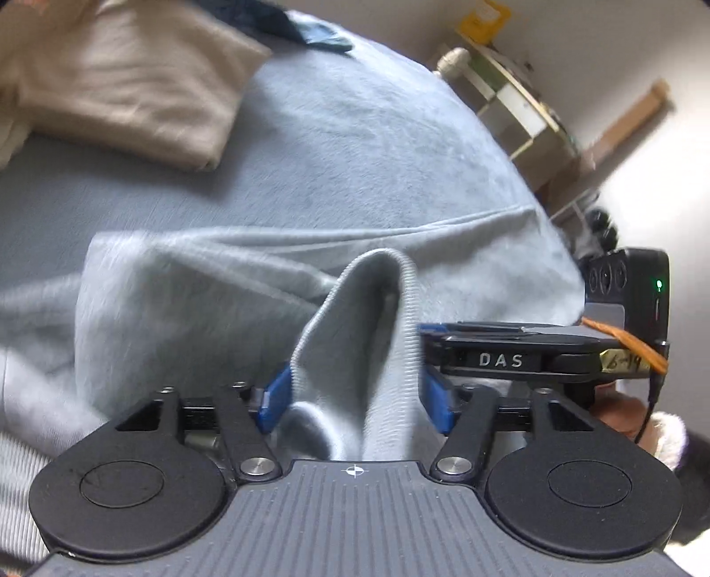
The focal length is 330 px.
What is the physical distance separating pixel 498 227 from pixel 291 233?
0.362 metres

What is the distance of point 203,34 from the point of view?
0.749 ft

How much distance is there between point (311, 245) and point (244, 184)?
0.089m

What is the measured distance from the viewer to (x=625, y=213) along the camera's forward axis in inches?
49.12

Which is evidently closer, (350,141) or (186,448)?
(186,448)

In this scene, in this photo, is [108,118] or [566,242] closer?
[108,118]

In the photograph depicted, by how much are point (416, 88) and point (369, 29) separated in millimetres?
974

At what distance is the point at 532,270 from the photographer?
1.673ft

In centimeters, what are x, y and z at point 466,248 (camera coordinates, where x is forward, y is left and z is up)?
(38.9, -13.4, 5.4)

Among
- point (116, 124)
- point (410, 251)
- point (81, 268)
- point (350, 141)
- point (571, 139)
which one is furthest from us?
point (571, 139)

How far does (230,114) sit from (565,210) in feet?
5.452

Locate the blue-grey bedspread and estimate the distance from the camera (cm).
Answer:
(355, 147), 39.1 cm

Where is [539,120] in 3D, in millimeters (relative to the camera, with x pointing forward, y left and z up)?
(1136, -783, 739)

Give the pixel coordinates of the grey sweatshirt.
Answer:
[187, 311]

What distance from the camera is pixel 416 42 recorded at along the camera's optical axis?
1.358 metres

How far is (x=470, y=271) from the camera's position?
14.71 inches

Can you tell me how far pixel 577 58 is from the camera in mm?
1207

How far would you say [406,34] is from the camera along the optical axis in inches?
51.49

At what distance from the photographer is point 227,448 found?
0.069 metres

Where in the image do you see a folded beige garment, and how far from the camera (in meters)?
[133,89], 0.191 meters
